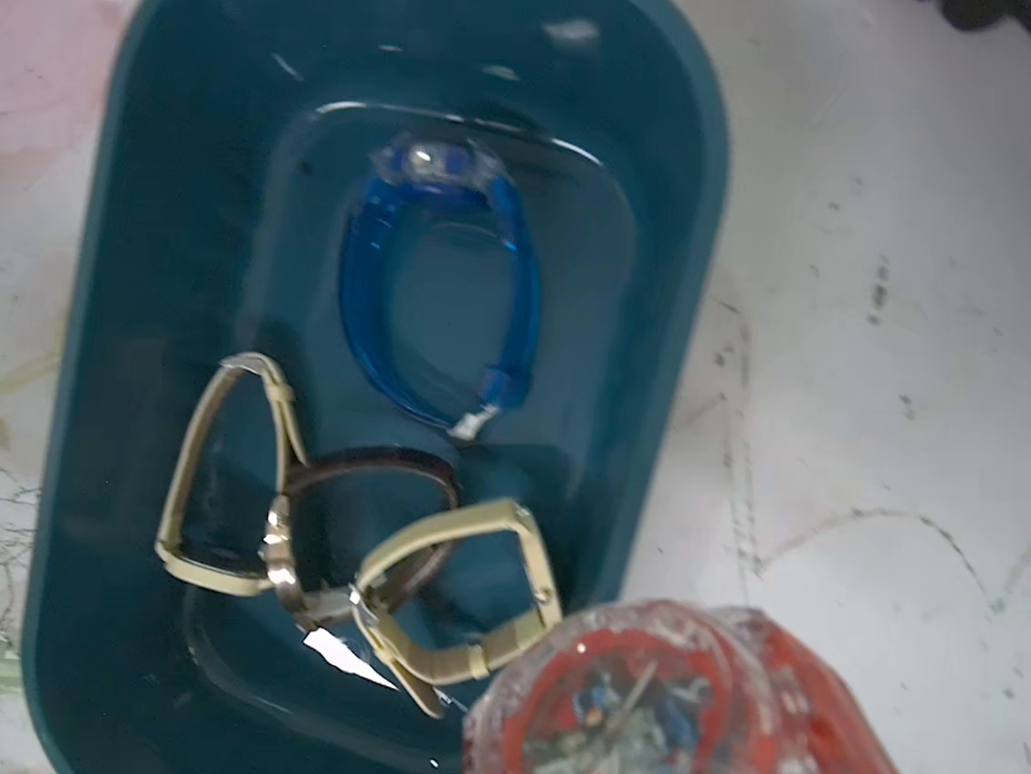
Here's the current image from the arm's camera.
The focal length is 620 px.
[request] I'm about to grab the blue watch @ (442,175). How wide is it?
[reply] 0.069 meters
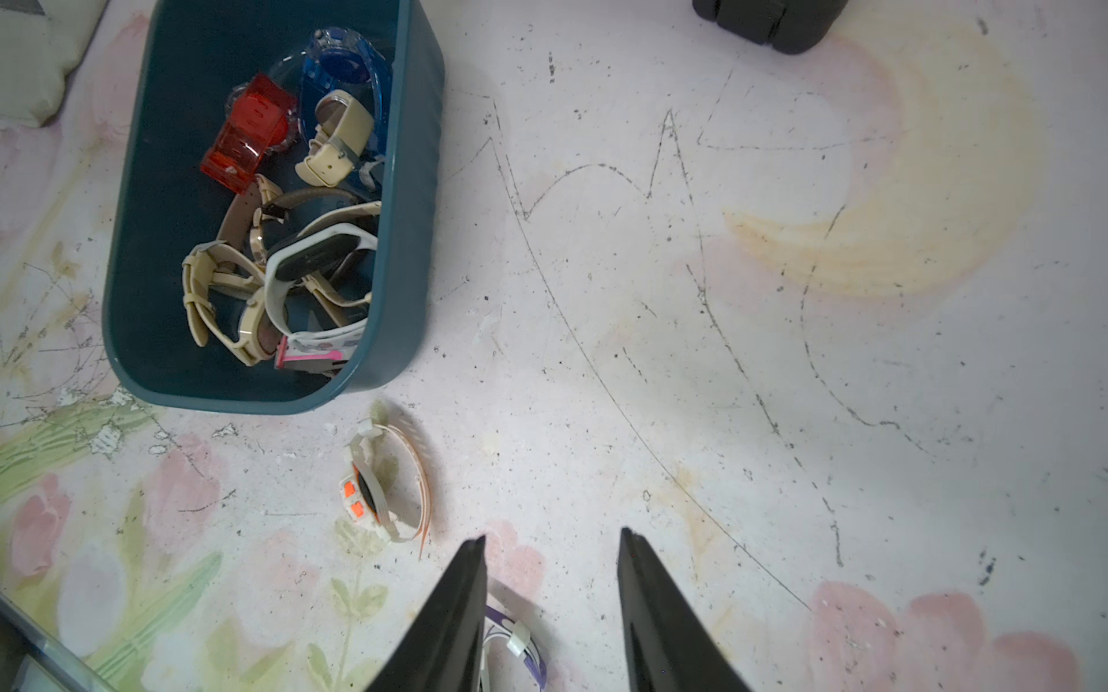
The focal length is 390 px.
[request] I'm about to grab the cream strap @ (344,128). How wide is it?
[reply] 0.027 meters
